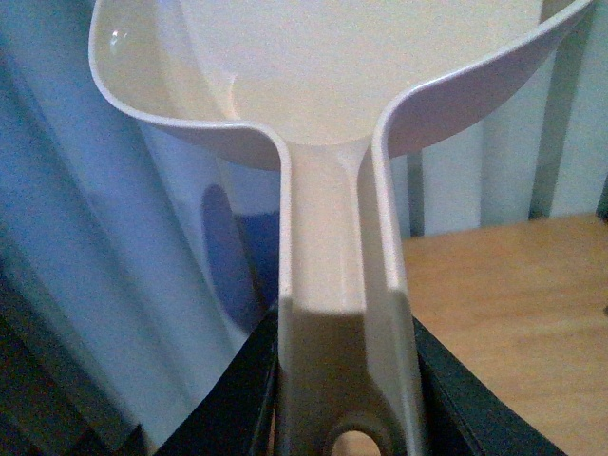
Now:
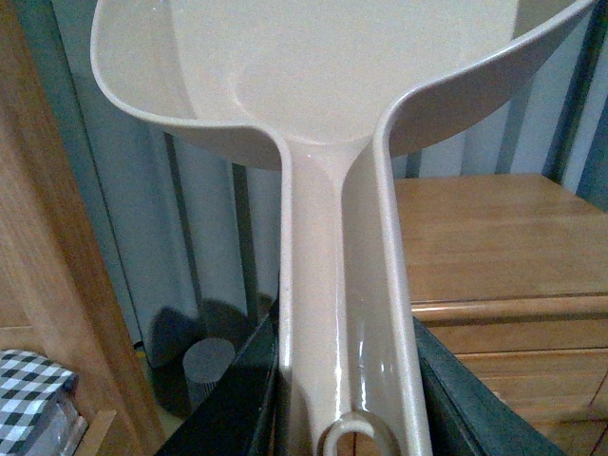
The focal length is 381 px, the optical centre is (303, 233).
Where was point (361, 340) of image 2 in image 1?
moved
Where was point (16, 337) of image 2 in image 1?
out of view
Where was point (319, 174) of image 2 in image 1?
moved
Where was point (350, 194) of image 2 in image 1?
moved
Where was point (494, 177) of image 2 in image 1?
[530, 216]
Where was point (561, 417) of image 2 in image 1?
out of view
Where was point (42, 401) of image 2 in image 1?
out of view
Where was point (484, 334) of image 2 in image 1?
out of view
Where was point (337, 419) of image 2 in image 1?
moved
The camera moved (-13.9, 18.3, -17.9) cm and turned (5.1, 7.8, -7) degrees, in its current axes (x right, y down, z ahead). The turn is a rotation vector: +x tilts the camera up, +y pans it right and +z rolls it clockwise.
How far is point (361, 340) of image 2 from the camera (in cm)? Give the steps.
In image 1: it moved, so can't triangulate
Depth by eye ≈ 8.5 cm
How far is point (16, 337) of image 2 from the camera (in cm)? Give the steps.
In image 1: out of view, so can't triangulate
Depth by eye ≈ 40.8 cm
